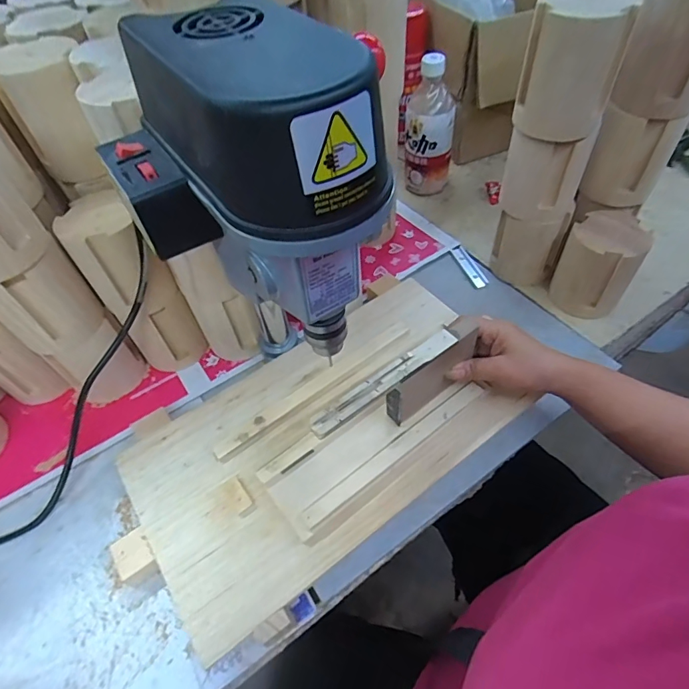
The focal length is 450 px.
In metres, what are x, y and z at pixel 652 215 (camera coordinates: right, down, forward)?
(0.444, -0.186, 0.643)

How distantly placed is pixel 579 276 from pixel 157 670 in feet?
1.84

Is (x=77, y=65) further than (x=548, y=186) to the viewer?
No

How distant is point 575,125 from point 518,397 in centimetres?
26.1

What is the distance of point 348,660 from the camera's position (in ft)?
1.77

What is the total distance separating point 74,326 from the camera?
0.43 metres

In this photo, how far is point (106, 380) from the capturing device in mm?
507

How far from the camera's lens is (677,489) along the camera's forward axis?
10.11 inches

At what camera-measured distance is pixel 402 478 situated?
0.40m

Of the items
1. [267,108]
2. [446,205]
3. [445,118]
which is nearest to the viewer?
[267,108]

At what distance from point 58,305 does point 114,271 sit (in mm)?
58

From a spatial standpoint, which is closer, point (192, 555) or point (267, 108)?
point (267, 108)

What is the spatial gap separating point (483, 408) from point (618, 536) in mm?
196

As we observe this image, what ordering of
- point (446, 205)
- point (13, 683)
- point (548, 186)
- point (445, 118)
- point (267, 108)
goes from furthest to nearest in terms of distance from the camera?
point (446, 205)
point (445, 118)
point (548, 186)
point (13, 683)
point (267, 108)

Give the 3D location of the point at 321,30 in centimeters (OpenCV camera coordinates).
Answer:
(-1.1, -14.5, 20.6)

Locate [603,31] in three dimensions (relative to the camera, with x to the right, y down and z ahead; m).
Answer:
(0.214, -0.258, 0.368)

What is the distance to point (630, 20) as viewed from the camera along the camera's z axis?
0.37 metres

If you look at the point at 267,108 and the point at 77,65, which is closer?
the point at 267,108

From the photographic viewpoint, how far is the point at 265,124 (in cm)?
17.7

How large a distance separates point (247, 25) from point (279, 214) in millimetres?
105

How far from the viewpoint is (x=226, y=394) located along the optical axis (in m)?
0.47

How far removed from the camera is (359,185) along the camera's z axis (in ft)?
0.67

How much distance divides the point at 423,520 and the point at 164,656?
0.24 m
